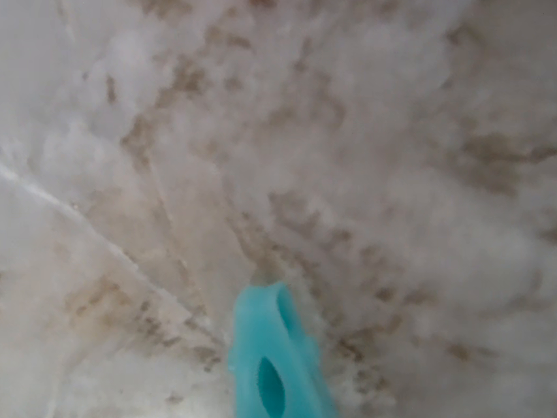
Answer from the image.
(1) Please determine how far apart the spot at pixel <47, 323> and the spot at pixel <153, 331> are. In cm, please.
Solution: Close to 2.5cm.
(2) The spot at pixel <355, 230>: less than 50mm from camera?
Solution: no
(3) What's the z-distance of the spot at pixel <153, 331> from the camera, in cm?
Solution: About 8.8cm.
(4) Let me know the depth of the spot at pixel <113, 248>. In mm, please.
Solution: The spot at pixel <113, 248> sits about 87mm away.
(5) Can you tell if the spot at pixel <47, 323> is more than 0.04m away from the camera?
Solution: yes
